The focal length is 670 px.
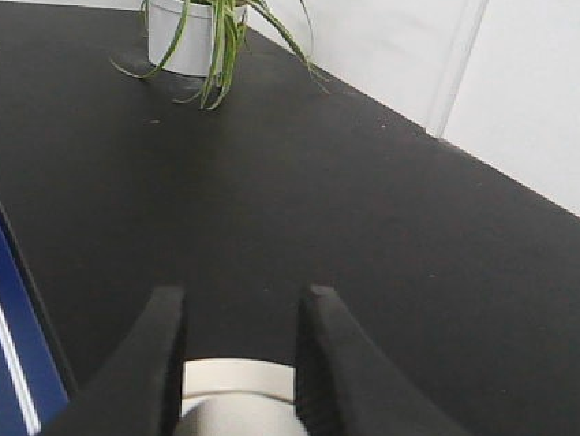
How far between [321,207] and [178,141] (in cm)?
22.0

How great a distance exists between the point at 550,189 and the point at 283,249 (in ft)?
1.571

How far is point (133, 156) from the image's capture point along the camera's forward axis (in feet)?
2.682

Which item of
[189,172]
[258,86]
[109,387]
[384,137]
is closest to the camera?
[109,387]

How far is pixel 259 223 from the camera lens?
0.746 metres

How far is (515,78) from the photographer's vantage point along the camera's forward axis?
1.020 meters

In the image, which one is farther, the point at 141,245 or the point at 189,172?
the point at 189,172

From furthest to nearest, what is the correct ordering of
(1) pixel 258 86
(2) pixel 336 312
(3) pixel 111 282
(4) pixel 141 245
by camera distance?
(1) pixel 258 86 → (4) pixel 141 245 → (3) pixel 111 282 → (2) pixel 336 312

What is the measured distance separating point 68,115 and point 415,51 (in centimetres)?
60.7

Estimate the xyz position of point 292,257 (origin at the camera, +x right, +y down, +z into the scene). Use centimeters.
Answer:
(0.2, 4.1, 70.0)

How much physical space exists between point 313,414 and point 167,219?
0.621 meters

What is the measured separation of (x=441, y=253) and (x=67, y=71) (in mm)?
630

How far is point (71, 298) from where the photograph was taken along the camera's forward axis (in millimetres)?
555

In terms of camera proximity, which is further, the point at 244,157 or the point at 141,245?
the point at 244,157

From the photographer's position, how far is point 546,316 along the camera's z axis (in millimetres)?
713

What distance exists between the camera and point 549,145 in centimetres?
98.9

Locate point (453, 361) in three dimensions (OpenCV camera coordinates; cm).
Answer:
(14.1, 12.3, 61.1)

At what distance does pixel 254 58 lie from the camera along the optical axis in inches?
52.42

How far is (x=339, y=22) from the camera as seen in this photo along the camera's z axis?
1.318m

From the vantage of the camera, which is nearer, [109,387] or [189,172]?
[109,387]

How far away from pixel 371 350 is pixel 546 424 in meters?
0.525

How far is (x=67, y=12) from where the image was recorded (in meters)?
1.317

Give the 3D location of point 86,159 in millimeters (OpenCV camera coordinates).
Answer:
(-241, -69, 782)
